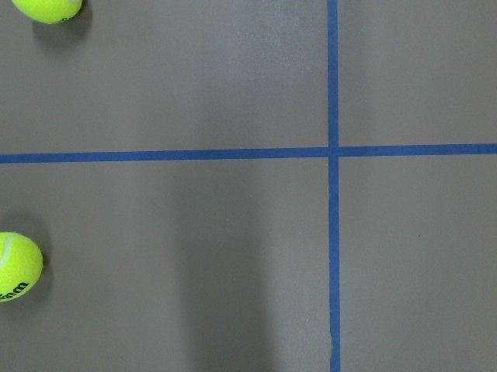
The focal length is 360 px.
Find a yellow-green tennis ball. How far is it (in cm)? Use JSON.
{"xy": [21, 259], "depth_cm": 34.4}
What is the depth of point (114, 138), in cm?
38.5
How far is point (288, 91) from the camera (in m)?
0.366
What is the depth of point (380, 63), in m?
0.357
